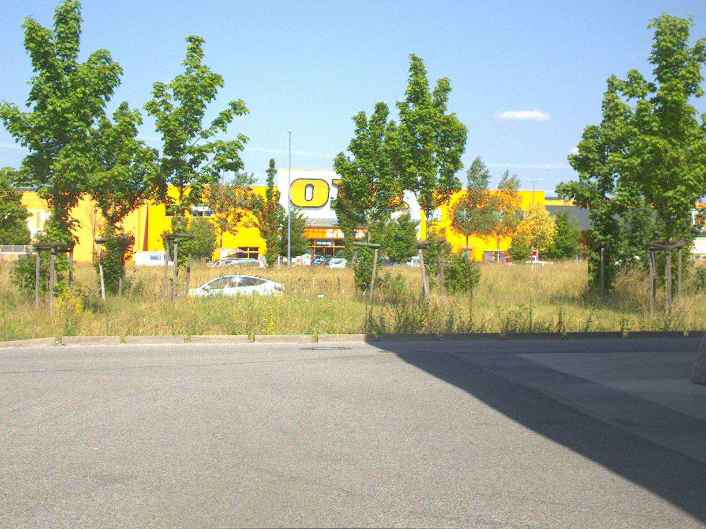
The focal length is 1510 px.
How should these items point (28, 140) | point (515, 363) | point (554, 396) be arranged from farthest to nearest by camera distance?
point (28, 140) → point (515, 363) → point (554, 396)

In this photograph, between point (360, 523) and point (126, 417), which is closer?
point (360, 523)

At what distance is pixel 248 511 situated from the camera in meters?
8.94

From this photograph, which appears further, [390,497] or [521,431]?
[521,431]

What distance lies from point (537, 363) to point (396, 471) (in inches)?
426

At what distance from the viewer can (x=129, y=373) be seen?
771 inches

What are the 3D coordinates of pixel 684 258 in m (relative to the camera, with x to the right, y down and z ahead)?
(6.90, -0.12, 31.64)

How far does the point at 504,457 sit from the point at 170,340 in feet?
50.9

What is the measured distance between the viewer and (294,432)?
1283cm

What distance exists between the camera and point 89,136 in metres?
29.9

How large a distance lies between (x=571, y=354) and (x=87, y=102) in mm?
11908

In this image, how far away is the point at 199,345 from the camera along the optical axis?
25.7 m

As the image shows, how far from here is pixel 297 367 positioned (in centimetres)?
2050

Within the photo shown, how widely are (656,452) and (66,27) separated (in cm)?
2179

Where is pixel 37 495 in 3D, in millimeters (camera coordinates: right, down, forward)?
(-1958, 1426, 9361)

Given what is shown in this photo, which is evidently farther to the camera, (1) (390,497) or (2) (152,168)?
(2) (152,168)

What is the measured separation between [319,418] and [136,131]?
683 inches

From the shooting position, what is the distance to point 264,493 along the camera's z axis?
946cm

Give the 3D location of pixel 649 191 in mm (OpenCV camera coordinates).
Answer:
(7560, -1852, 38690)

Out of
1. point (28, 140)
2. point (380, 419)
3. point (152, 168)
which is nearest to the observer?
point (380, 419)

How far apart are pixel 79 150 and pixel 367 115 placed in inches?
417

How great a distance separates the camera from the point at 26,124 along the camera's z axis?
30.5 m

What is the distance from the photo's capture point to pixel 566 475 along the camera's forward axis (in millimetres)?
10260
